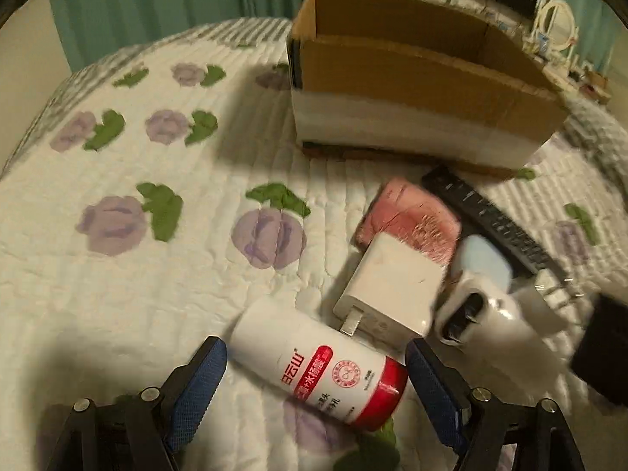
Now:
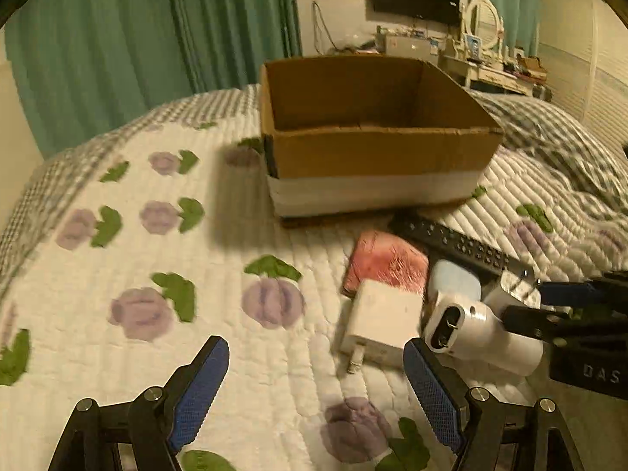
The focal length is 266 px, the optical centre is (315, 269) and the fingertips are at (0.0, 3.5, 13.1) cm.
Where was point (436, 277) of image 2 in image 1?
[464, 253]
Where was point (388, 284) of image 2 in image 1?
[408, 246]
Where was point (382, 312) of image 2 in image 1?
[392, 277]
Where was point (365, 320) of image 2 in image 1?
[370, 282]
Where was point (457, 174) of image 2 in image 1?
[510, 139]
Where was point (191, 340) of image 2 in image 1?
[160, 263]
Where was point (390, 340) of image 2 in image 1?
[393, 314]
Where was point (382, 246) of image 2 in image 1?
[410, 200]
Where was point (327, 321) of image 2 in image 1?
[326, 273]
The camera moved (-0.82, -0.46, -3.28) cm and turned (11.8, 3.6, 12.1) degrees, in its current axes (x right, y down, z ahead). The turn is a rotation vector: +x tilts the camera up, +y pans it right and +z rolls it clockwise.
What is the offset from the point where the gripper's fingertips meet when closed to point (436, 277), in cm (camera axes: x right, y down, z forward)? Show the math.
Same point in image 1: (464, 253)
Lens distortion: too large to triangulate
Estimated depth ~ 20.6 cm
Right of the camera ~ 10.1 cm
Down from the camera ~ 0.7 cm
From the fingertips = (right, down, depth) - fingertips = (10.1, 0.7, 20.6) - (0.0, 3.5, 13.1) = (10.1, -2.8, 7.5) cm
Between the fingers? no
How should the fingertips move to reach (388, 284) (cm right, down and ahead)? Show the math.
Same point in image 1: (408, 246)
Lens distortion: small
Without the rotation = (408, 246) rotated by (-11.8, -3.6, -12.1) degrees = (388, 284)
Parallax in x = 388 - 388 = 0 px, too small to triangulate
Estimated depth ~ 20.7 cm
Right of the camera ~ 5.9 cm
Down from the camera ~ 1.2 cm
From the fingertips = (right, down, depth) - fingertips = (5.9, 1.2, 20.7) - (0.0, 3.5, 13.1) = (5.9, -2.3, 7.6) cm
Between the fingers? no
